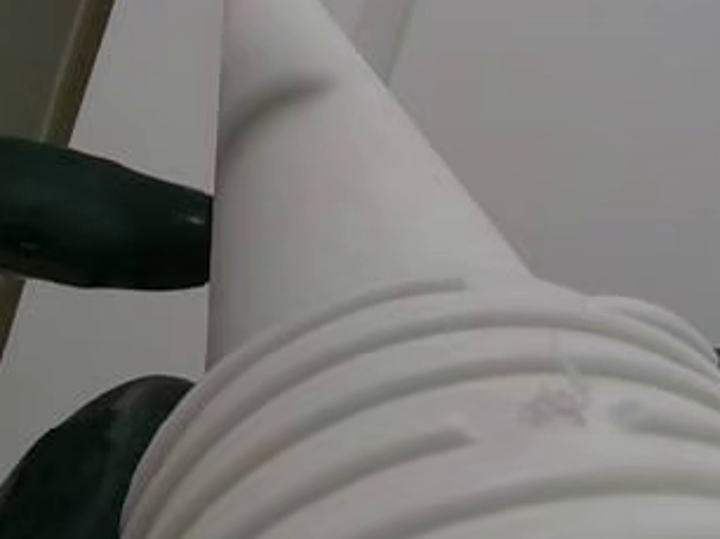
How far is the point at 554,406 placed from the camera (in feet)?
0.201

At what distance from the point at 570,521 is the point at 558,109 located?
576 mm

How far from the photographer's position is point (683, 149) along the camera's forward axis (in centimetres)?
60.0

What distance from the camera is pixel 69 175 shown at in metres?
0.189

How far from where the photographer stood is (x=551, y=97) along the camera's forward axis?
0.610 meters

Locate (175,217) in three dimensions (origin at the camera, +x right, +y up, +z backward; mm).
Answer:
(-36, 10, -189)

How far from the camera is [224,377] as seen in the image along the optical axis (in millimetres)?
65

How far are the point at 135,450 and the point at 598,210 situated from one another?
1.829ft

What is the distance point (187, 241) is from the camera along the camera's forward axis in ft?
0.616

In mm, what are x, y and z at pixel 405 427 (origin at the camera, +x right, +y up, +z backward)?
(3, -10, -60)

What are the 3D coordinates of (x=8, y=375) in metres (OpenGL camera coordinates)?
(-0.252, -0.076, -0.681)

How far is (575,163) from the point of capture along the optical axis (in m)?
0.607

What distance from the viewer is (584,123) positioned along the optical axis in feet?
1.991

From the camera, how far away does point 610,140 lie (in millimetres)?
605
